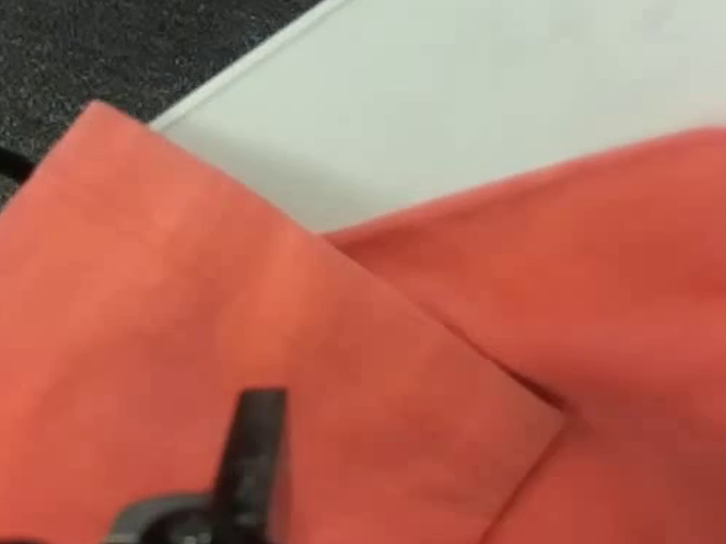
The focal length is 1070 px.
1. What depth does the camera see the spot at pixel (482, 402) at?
Approximately 19.6 cm.
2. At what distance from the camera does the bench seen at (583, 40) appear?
Approximately 20.6 cm.
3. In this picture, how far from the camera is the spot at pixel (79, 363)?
Approximately 19.1 cm.
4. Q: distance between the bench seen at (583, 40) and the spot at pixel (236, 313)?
Approximately 8.4 cm.
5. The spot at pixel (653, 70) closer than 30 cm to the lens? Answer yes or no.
Yes.
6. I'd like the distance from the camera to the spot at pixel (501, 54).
Approximately 20.7 cm.
